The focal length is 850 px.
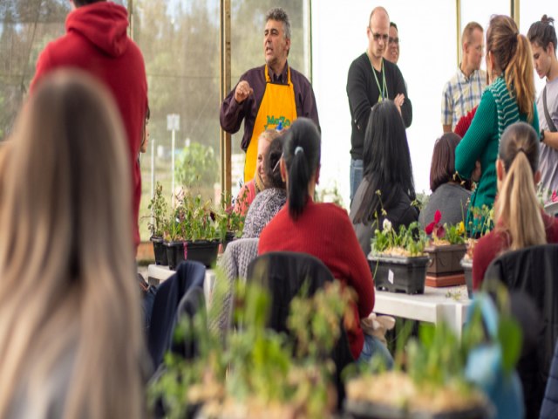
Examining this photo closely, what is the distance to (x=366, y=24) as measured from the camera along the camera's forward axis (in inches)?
319

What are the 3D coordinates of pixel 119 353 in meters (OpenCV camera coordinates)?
(-0.22, 0.20, 1.16)

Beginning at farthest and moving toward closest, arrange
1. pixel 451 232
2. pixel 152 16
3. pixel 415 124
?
pixel 415 124, pixel 152 16, pixel 451 232

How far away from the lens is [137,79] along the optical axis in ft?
9.43

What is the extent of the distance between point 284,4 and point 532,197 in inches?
210

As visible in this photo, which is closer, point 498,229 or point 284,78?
point 498,229

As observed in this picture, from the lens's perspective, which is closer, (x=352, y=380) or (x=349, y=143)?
(x=352, y=380)

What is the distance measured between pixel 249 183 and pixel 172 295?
2432 millimetres

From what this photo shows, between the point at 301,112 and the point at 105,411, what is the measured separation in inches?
183

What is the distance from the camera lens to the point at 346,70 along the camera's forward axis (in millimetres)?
8008

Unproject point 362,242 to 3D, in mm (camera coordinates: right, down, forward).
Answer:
(379, 149, 3844)

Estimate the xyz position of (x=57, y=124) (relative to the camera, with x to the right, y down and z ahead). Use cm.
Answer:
(-31, -12, 118)

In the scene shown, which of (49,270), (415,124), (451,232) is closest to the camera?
(49,270)

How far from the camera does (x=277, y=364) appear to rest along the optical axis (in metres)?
1.20

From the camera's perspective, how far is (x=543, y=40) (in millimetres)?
5316

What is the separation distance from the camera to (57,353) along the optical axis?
1.15 metres

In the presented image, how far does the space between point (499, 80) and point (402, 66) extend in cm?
451

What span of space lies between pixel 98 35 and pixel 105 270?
1714 mm

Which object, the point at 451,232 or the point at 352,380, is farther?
the point at 451,232

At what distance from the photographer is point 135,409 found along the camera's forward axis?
1163mm

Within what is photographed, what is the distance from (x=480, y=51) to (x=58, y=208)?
5.90m

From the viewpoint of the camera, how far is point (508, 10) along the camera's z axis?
8.29m

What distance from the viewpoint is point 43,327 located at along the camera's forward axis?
1.17m
